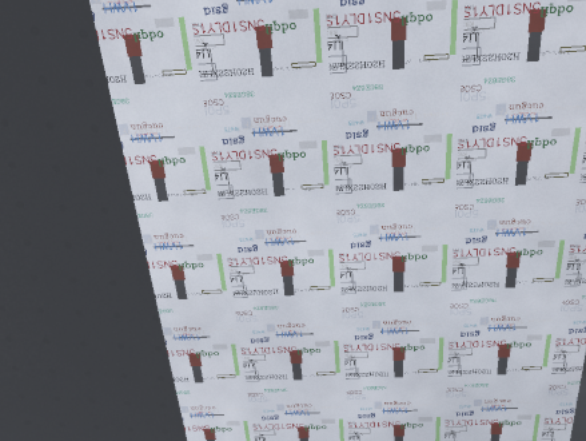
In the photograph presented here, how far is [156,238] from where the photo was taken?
0.241m

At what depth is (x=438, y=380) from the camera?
26.5 centimetres

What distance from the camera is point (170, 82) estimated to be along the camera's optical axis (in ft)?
0.683

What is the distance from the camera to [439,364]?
0.855ft

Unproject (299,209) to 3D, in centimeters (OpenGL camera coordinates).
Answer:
(0.3, 0.5, -22.9)

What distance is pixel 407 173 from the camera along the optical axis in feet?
0.712

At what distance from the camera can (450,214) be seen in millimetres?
224

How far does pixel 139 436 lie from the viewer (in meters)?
0.298

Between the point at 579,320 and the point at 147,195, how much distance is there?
212 mm

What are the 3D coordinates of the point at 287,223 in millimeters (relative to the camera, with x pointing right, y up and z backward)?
(-2, -1, -232)

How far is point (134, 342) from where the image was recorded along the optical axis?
269 mm

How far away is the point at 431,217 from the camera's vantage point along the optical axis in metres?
0.225

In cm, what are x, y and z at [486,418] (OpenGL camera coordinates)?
(10.4, -10.6, -27.4)
